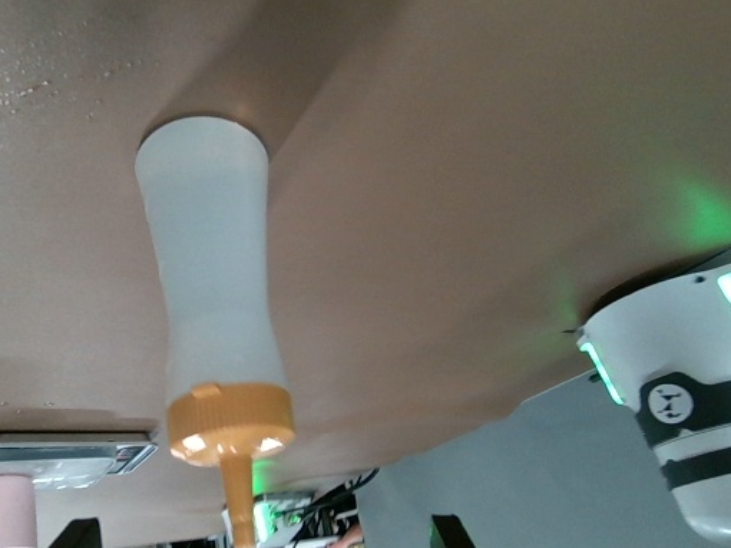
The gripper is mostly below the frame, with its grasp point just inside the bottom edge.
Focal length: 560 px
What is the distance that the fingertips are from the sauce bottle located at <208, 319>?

My estimate: 9.7 centimetres.

